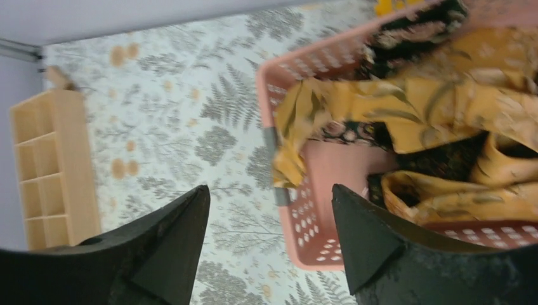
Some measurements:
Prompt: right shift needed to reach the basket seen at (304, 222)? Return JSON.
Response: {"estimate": true}

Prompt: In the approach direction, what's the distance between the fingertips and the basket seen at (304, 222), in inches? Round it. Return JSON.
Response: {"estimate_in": 2}

